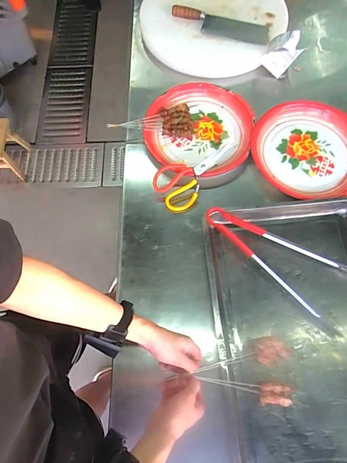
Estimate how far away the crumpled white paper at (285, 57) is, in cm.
93.4
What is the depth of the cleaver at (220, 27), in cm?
98.8
